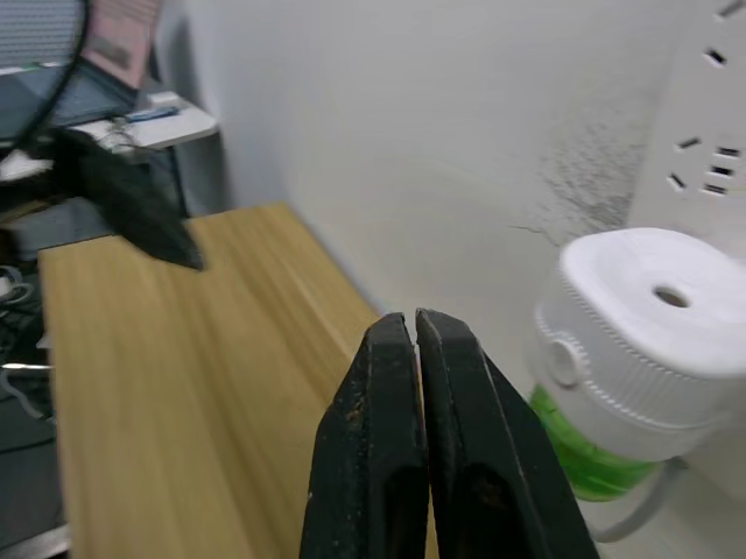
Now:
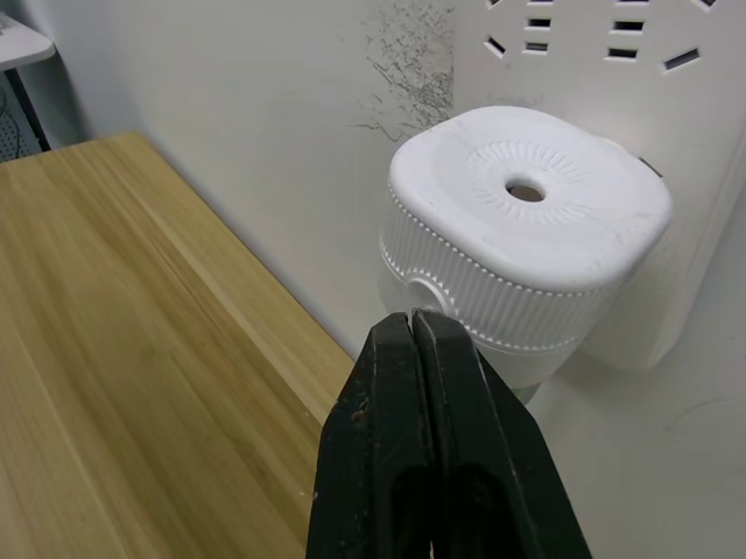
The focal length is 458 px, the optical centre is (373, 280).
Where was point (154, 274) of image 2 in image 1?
[293, 330]
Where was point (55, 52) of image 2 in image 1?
[217, 130]
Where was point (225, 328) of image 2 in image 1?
hidden
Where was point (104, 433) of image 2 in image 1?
[247, 471]
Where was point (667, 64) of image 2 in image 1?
out of view
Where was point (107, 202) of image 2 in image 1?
[256, 261]
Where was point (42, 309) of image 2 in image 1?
[203, 351]
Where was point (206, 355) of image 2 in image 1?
hidden
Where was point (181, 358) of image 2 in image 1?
[314, 410]
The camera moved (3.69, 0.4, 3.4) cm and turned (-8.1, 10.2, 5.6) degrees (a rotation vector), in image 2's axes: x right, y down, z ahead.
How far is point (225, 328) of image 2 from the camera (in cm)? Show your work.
Match in image 1: hidden, so can't triangulate
Depth by eye: about 37.2 cm
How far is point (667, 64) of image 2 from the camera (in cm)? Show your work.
Match in image 1: out of view, so can't triangulate
Depth by eye: about 11.5 cm
